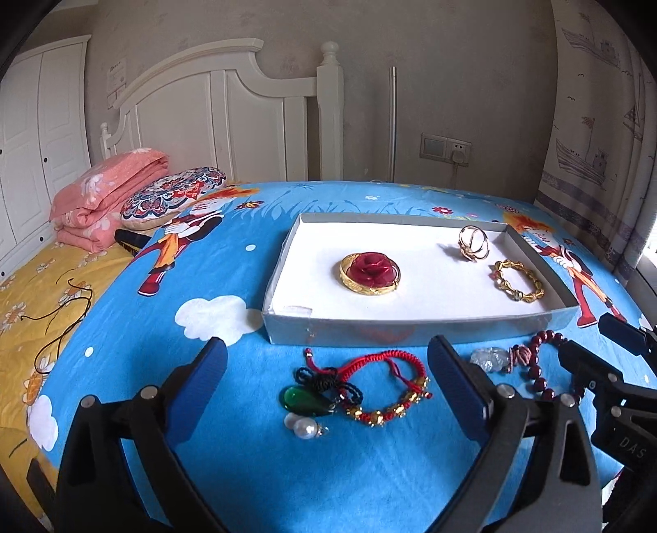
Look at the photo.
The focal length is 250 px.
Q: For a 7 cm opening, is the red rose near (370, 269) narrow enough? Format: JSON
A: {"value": true}
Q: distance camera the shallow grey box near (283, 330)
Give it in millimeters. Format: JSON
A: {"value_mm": 170}
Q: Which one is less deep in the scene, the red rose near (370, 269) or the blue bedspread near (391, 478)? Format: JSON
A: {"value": "blue bedspread"}
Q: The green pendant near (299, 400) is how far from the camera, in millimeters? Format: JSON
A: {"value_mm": 141}
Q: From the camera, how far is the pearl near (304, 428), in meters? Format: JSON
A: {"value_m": 0.122}
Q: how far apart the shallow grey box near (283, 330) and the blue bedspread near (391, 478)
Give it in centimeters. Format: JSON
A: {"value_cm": 12.0}
